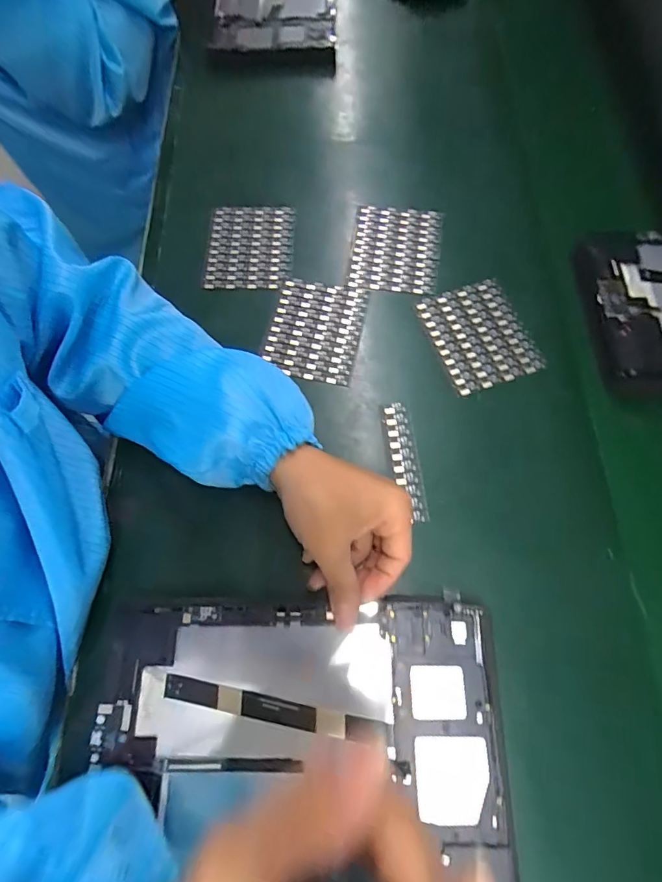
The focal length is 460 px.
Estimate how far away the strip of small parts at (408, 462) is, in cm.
36.9
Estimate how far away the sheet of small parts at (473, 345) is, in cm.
41.7
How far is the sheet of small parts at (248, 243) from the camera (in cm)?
46.2
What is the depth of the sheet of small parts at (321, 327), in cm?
42.4
